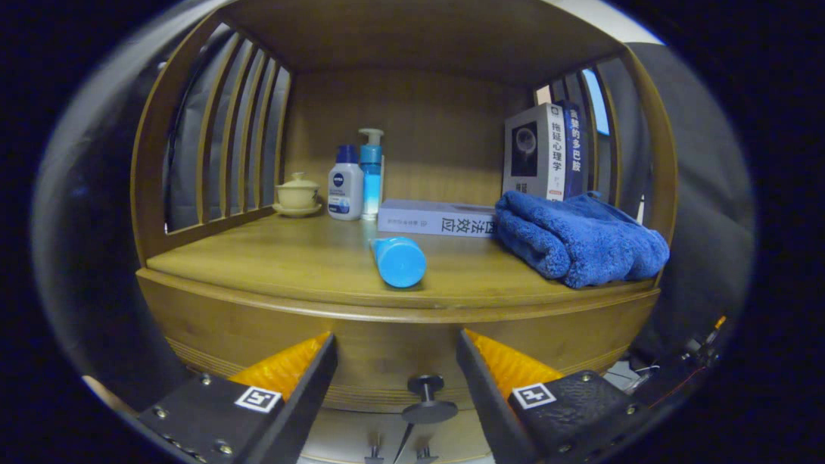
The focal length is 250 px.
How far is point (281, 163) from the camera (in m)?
0.43
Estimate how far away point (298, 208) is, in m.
0.39
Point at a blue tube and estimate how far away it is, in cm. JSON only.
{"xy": [399, 260], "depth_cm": 15.4}
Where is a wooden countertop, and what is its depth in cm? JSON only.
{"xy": [272, 260], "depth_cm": 19.7}
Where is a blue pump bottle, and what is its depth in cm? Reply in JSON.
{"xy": [371, 169], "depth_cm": 38.8}
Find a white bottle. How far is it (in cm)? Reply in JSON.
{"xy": [346, 185], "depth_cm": 37.2}
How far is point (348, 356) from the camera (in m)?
0.14
